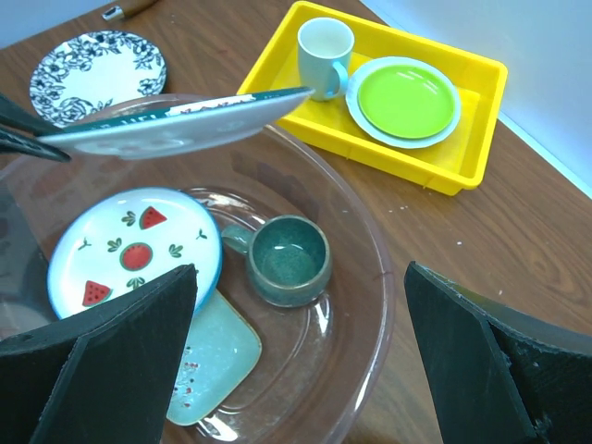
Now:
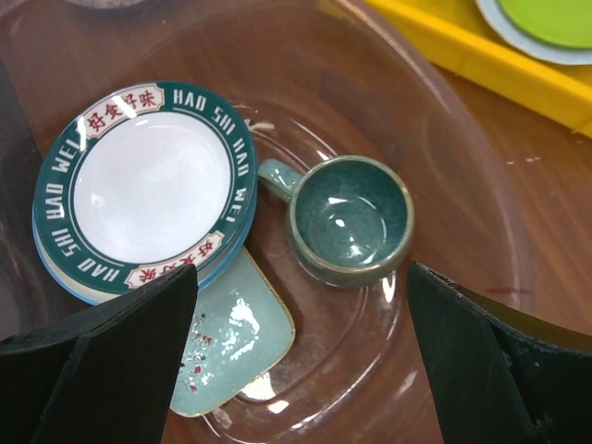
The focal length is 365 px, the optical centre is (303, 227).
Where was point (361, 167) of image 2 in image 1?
[291, 223]
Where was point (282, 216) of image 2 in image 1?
[242, 265]
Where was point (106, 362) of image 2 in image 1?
on the gripper
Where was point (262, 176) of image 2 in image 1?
[226, 236]
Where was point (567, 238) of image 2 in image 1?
[434, 255]
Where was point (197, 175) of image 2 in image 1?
[177, 242]
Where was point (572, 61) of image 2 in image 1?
[412, 146]
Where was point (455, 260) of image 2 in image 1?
[357, 270]
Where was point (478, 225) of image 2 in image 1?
[362, 244]
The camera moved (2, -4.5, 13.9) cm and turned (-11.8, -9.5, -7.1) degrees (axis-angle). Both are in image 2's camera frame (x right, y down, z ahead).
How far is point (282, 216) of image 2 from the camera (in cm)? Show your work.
Same point in image 1: (242, 265)
Lens distortion: small
With the camera's turn undone = (242, 265) rotated by (11.8, 9.5, 7.1) degrees = (304, 186)
Parallax in y = 186 − 216 = -30 px
Pixels from centre = 186 − 227 = -41 px
Depth = (focal length × move down − pixels from centre × move ahead) ÷ parallax = (365 × (-4.5) − (-41) × 13.9) ÷ (-30) = (-1642.5 − (-569.9)) ÷ (-30) = -1072.6 ÷ (-30) = 35.8 cm
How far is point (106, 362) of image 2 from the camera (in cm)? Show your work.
Same point in image 1: it moves with the camera, so can't triangulate
Estimated depth ≈ 8.2 cm
